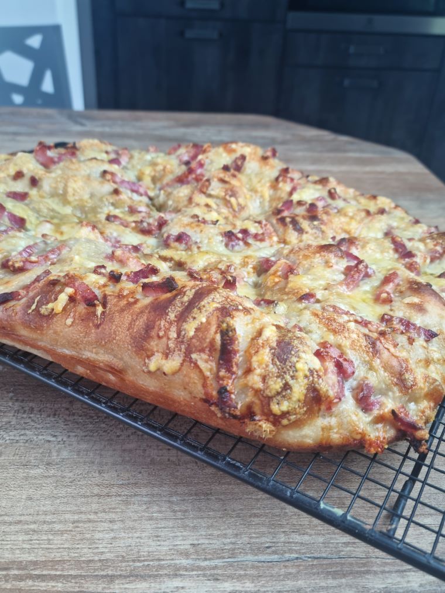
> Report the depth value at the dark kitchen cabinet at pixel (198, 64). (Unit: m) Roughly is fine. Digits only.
2.9
